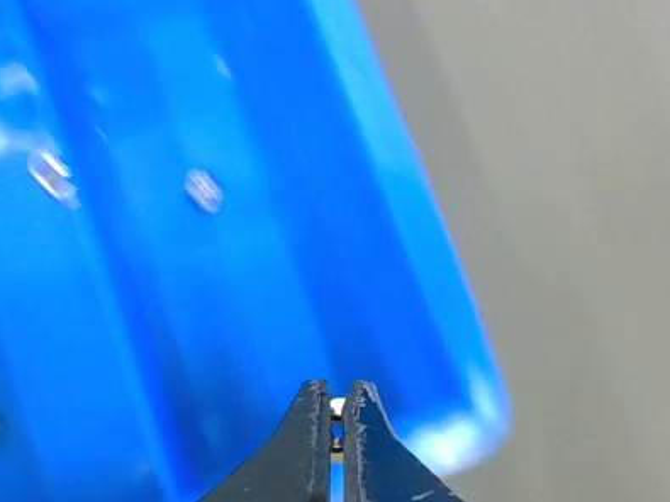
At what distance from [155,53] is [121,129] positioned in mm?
34

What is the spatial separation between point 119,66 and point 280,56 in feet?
0.215

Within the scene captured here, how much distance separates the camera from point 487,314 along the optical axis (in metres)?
0.259

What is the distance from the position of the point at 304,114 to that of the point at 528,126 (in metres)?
0.099

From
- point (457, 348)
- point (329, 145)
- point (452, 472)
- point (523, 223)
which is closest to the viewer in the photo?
point (457, 348)

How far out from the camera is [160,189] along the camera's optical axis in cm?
25.4

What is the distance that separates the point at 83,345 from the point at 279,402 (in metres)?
0.074

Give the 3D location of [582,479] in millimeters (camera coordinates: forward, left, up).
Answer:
(246, -95, -87)

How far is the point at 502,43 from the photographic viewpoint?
0.955 ft

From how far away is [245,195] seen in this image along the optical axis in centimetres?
25.6

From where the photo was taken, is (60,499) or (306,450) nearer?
(306,450)

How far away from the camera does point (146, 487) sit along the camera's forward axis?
0.227 meters

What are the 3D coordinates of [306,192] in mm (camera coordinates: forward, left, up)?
(257, 11, 22)

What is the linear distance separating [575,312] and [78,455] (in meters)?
0.196

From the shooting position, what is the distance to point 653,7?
30.3cm

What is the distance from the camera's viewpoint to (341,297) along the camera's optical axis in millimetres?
247

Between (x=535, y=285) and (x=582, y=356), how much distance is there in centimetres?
3.4

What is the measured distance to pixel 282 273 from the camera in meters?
0.250

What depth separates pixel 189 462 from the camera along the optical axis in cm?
23.0

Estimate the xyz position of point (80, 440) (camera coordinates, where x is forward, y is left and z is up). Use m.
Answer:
(0.229, 0.090, -0.067)

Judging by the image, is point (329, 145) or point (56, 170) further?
point (56, 170)

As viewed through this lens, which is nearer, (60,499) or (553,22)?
(60,499)

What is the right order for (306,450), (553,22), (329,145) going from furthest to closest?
(553,22) > (329,145) > (306,450)
